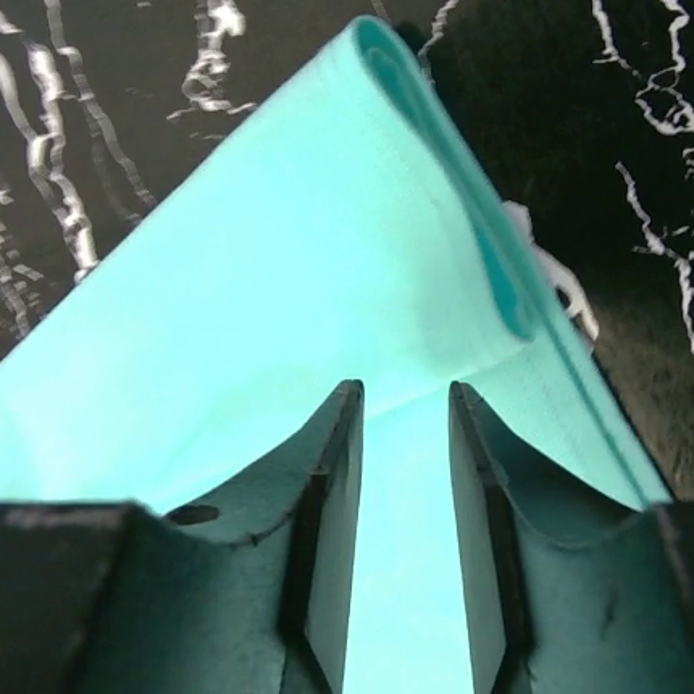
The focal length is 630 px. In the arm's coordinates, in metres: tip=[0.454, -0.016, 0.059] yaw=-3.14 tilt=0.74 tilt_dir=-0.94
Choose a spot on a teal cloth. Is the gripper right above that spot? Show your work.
Teal cloth: at (342, 242)
Going straight down, the gripper lands at: (464, 349)
Gap right in the picture ≈ -0.040 m
Gap up in the picture ≈ 0.027 m
Picture right, in the arm's axes = (cos(yaw), sin(yaw)) = (cos(-3.14), sin(-3.14)) = (-1.000, -0.002)
Picture up, in the arm's axes = (-sin(yaw), cos(yaw)) = (0.002, -1.000)
Move = gap right × picture right + gap up × picture up = -0.040 × (-1.000, -0.002) + 0.027 × (0.002, -1.000) = (0.040, -0.027) m
New position = tip + move = (0.454, -0.016) + (0.040, -0.027) = (0.494, -0.043) m
Length of the move = √(0.040² + (-0.027)²) = 0.048 m
Lined up (within 0.02 m)? 0.048 ≥ 0.02, so no
